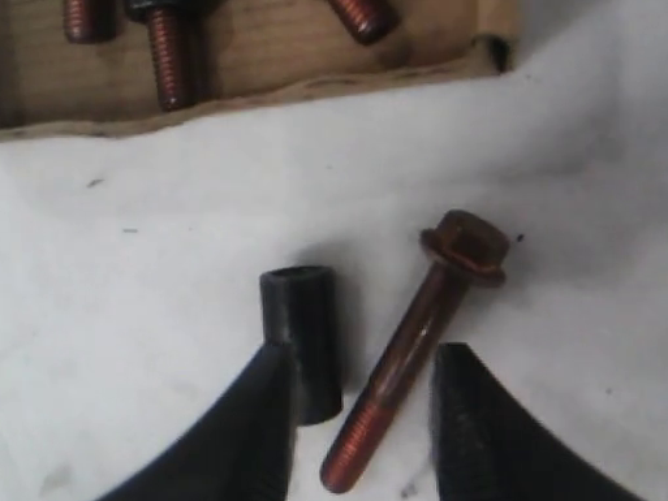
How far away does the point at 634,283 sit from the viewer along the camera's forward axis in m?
0.135

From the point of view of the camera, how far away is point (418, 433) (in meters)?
0.157

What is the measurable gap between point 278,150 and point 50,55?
0.238ft

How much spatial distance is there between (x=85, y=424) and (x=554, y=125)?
6.05 inches

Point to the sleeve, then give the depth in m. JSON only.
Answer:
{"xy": [304, 338], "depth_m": 0.150}

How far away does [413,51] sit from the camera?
142mm

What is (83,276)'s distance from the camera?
186 mm

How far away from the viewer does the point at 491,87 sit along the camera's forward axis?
0.458 ft

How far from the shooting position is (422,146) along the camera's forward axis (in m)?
0.147

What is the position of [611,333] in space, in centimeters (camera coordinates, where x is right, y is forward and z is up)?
(6.1, 13.8, -1.8)

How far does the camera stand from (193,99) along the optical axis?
155 millimetres

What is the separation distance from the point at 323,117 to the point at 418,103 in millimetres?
24

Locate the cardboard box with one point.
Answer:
(250, 86)

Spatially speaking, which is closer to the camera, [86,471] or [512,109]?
[512,109]

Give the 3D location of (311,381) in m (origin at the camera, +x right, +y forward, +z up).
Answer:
(-0.005, 0.151, -0.031)

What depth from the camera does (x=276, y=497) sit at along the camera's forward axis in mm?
104

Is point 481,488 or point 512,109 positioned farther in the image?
point 512,109

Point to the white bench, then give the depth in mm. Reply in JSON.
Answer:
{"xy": [626, 361], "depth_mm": 138}

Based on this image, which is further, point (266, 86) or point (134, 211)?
point (134, 211)

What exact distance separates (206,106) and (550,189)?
0.249 ft
